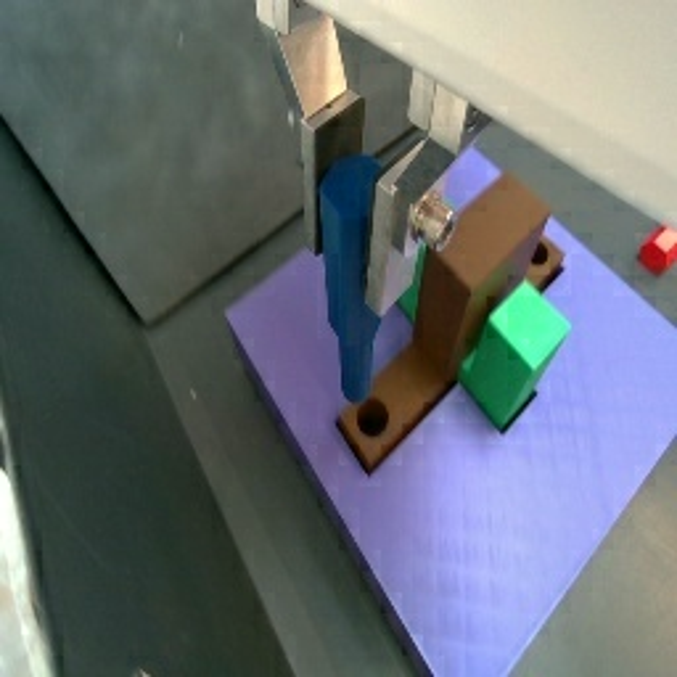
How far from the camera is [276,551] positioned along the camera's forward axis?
0.916 feet

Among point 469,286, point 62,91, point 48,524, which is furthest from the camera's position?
point 62,91

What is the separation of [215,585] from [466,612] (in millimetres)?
137

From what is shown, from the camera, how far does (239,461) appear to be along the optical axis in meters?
0.306

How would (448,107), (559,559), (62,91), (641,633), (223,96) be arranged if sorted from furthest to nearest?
(223,96), (62,91), (641,633), (559,559), (448,107)

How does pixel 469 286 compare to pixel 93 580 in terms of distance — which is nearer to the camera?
pixel 93 580

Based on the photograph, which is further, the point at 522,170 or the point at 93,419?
the point at 522,170

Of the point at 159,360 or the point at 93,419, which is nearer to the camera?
the point at 93,419

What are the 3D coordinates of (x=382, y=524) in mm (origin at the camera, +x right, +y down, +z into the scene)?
(29, 77, 230)

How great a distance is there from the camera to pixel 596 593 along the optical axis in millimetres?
257

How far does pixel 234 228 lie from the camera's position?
0.373m

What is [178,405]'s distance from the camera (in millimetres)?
328

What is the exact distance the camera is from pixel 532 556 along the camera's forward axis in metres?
0.218

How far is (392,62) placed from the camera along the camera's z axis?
0.418 metres

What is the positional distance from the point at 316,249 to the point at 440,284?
0.089 metres

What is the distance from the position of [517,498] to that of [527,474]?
0.52 inches

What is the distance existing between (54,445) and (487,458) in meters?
0.224

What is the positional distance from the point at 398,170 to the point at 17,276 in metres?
0.229

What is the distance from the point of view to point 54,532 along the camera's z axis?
6.22 inches

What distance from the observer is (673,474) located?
284 millimetres

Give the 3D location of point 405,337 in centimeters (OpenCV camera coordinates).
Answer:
(5.0, -0.2, 27.8)

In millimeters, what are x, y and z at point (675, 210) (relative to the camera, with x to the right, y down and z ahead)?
(49, -14, 58)

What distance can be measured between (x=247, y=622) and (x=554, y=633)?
186mm
